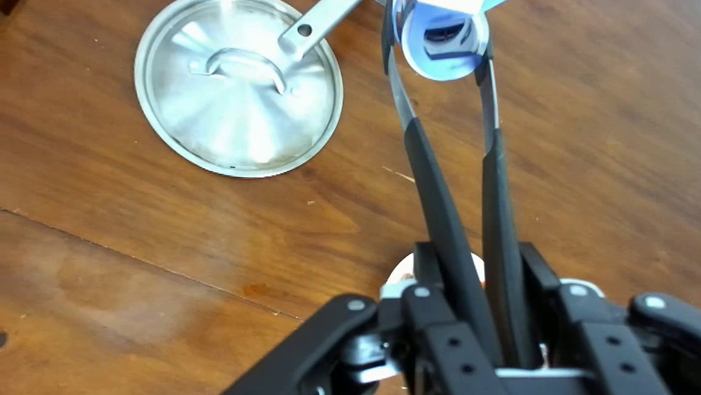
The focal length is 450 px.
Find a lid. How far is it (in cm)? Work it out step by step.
Location: (242, 115)
Opposite edges: (136, 88), (342, 88)
Apparent size = 342 - 136 = 206 px
Physical size ~ 19.3 cm
Depth = focal length * physical size / apparent size = 450 * 19.3 / 206 = 42.2 cm
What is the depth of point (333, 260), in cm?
45.1
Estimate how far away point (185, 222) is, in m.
0.41
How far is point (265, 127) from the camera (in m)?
0.45
